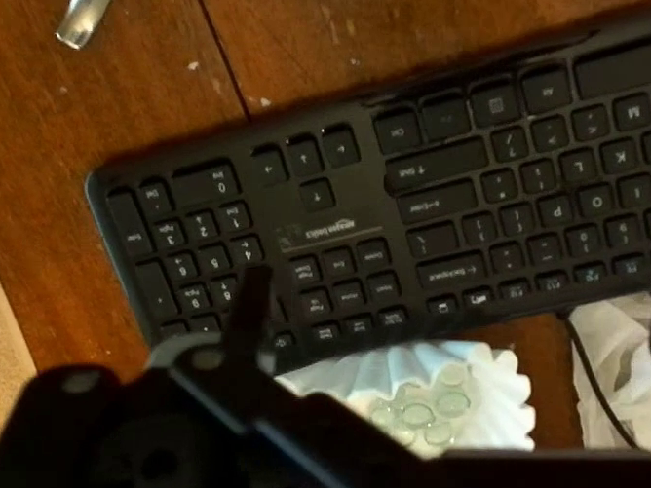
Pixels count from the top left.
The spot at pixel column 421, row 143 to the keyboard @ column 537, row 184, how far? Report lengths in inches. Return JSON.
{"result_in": 2.3}

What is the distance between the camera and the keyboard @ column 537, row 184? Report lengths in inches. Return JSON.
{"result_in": 13.6}

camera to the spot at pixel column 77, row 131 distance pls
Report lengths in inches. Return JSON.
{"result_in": 15.0}

